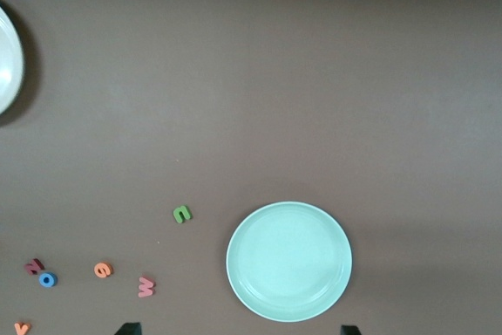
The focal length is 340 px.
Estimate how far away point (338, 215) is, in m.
0.543
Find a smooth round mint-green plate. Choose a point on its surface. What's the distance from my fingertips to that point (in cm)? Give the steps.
Where the fingertips would meet: at (244, 332), depth ≈ 16.4 cm
Smooth round mint-green plate: at (288, 263), depth ≈ 55.3 cm
Ahead = object depth − fingertip depth = 55.3 − 16.4 = 38.9 cm
Right of the fingertips ≈ 4.6 cm
Down from the fingertips ≈ 2.7 cm
Straight-line distance = √(ahead² + right² + down²) = √(38.9² + 4.6² + 2.7²) = 39.3 cm
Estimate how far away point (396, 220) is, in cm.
54.2
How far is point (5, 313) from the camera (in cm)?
58.9
